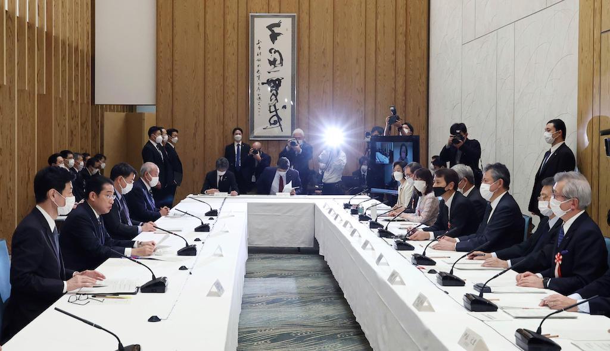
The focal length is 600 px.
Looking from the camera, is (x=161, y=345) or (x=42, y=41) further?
(x=42, y=41)

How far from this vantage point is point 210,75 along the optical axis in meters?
9.29

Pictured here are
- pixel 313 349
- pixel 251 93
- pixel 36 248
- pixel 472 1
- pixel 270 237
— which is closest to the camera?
pixel 36 248

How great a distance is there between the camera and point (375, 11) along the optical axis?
9.37 metres

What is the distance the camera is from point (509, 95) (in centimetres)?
644

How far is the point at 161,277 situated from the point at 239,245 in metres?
1.17

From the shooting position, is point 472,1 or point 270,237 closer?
point 270,237

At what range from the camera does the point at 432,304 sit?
229cm

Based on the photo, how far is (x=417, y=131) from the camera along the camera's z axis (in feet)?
31.1

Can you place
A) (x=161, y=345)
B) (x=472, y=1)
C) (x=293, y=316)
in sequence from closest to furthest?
(x=161, y=345) < (x=293, y=316) < (x=472, y=1)

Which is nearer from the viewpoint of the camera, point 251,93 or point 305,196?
point 305,196

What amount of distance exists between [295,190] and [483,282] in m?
4.75

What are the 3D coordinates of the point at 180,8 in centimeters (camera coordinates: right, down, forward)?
(-191, -258, 921)

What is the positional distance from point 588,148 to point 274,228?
3.03 metres

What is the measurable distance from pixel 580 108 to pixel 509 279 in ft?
9.61

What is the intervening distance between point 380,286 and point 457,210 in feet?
5.32

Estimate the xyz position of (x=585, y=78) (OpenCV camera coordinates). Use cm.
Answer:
(234, -81, 499)

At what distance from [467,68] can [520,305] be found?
5.89 metres

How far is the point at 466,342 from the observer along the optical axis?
5.93 ft

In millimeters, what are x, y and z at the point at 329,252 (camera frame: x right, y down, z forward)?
(203, 635, 4934)

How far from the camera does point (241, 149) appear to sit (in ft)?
28.2

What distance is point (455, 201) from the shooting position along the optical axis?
4234 mm

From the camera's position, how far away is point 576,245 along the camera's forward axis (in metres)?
2.70
